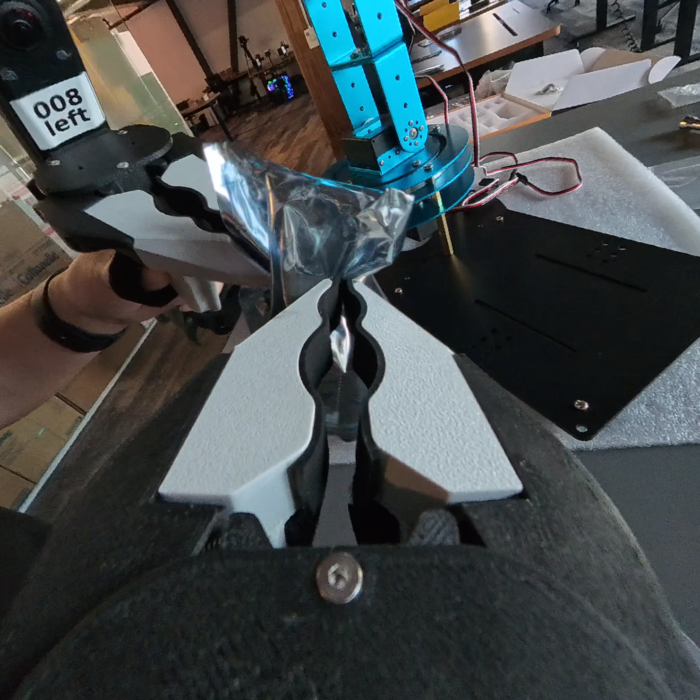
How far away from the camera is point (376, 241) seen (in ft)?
0.43

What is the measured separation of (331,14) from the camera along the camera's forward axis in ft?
0.77

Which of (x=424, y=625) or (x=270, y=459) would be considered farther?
(x=270, y=459)

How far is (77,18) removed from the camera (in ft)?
8.50

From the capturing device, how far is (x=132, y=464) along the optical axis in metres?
0.07

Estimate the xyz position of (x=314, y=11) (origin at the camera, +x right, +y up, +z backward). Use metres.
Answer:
(-0.023, 0.224, -0.228)

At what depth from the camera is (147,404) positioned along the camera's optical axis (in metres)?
2.19

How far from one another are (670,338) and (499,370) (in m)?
0.08

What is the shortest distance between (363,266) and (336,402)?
2.05 inches

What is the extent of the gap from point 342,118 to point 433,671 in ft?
11.98

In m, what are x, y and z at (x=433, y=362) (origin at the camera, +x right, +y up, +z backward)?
(0.020, -0.002, -0.093)

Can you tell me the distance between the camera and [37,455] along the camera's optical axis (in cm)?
202.4

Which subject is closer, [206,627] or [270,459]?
[206,627]

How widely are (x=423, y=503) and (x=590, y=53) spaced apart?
1.71 m

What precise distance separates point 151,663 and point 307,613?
18mm

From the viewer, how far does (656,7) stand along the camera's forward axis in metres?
2.62

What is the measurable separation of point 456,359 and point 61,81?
23.1 centimetres

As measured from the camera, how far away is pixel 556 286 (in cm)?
22.8

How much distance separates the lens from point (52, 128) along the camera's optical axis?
18.7 cm

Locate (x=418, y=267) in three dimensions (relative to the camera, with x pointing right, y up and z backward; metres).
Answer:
(0.053, 0.066, -0.291)
